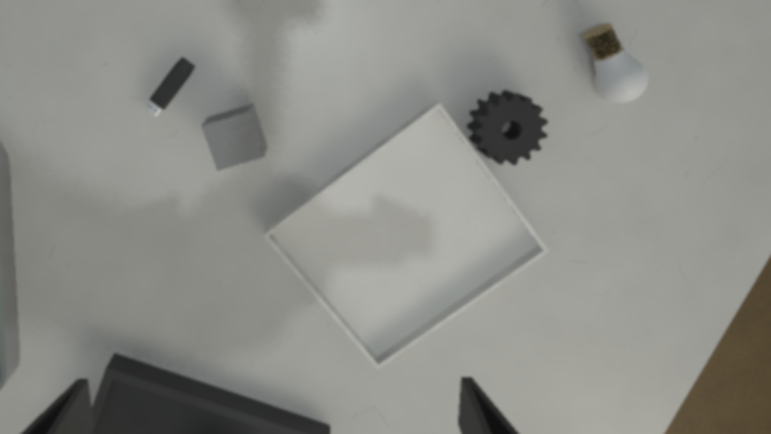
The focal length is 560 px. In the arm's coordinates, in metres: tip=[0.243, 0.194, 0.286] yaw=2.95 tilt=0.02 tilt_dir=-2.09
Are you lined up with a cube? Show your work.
Cube: pixel (234, 137)
Where the gripper would land: (295, 164)
Error right in the image ≈ -0.035 m
Error up in the image ≈ 0.025 m
Image right, in the arm's axes = (cos(yaw), sin(yaw)) = (cos(2.95), sin(2.95)) = (-0.982, 0.190)
Image up, in the arm's axes = (-sin(yaw), cos(yaw)) = (-0.190, -0.982)
Move = error right × image right + error up × image up = -0.035 × (-0.982, 0.190) + 0.025 × (-0.190, -0.982) = (0.030, -0.031) m
Target = tip + move = (0.243, 0.194) + (0.030, -0.031) = (0.273, 0.163) m
Length of the move = √(0.030² + (-0.031)²) = 0.043 m
Lined up (within 0.02 m)? 0.043 ≥ 0.02, so no
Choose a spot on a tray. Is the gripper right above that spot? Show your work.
Tray: pixel (406, 236)
Where the gripper would land: (295, 164)
Error right in the image ≈ 0.074 m
Error up in the image ≈ -0.049 m
Image right, in the arm's axes = (cos(yaw), sin(yaw)) = (cos(2.95), sin(2.95)) = (-0.982, 0.190)
Image up, in the arm's axes = (-sin(yaw), cos(yaw)) = (-0.190, -0.982)
Move = error right × image right + error up × image up = 0.074 × (-0.982, 0.190) + (-0.049) × (-0.190, -0.982) = (-0.063, 0.062) m
Target = tip + move = (0.243, 0.194) + (-0.063, 0.062) = (0.180, 0.256) m
Length of the move = √((-0.063)² + 0.062²) = 0.088 m
Lined up (within 0.02 m)? 0.088 ≥ 0.02, so no
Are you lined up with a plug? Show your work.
Plug: pixel (170, 86)
Where the gripper would land: (295, 164)
Error right in the image ≈ -0.076 m
Error up in the image ≈ 0.052 m
Image right, in the arm's axes = (cos(yaw), sin(yaw)) = (cos(2.95), sin(2.95)) = (-0.982, 0.190)
Image up, in the arm's axes = (-sin(yaw), cos(yaw)) = (-0.190, -0.982)
Move = error right × image right + error up × image up = -0.076 × (-0.982, 0.190) + 0.052 × (-0.190, -0.982) = (0.065, -0.066) m
Target = tip + move = (0.243, 0.194) + (0.065, -0.066) = (0.308, 0.128) m
Length of the move = √(0.065² + (-0.066)²) = 0.093 m
Lined up (within 0.02 m)? 0.093 ≥ 0.02, so no
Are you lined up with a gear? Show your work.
Gear: pixel (517, 131)
Where the gripper would land: (295, 164)
Error right in the image ≈ 0.139 m
Error up in the image ≈ 0.025 m
Image right, in the arm's axes = (cos(yaw), sin(yaw)) = (cos(2.95), sin(2.95)) = (-0.982, 0.190)
Image up, in the arm's axes = (-sin(yaw), cos(yaw)) = (-0.190, -0.982)
Move = error right × image right + error up × image up = 0.139 × (-0.982, 0.190) + 0.025 × (-0.190, -0.982) = (-0.141, 0.002) m
Target = tip + move = (0.243, 0.194) + (-0.141, 0.002) = (0.102, 0.196) m
Length of the move = √((-0.141)² + 0.002²) = 0.141 m
Lined up (within 0.02 m)? 0.141 ≥ 0.02, so no
